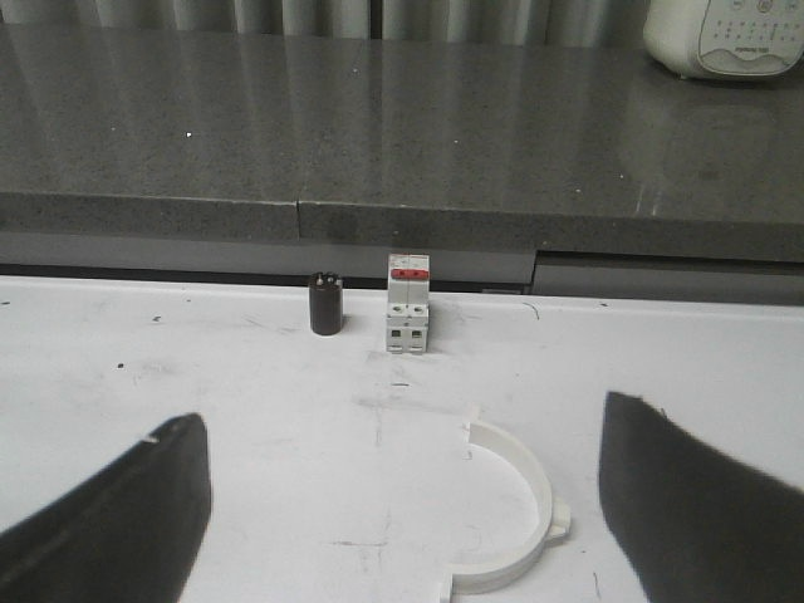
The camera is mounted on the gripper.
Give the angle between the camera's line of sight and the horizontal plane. 36 deg
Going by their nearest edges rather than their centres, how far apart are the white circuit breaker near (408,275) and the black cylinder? 1.6 in
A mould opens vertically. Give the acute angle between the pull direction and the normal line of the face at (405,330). 88 deg
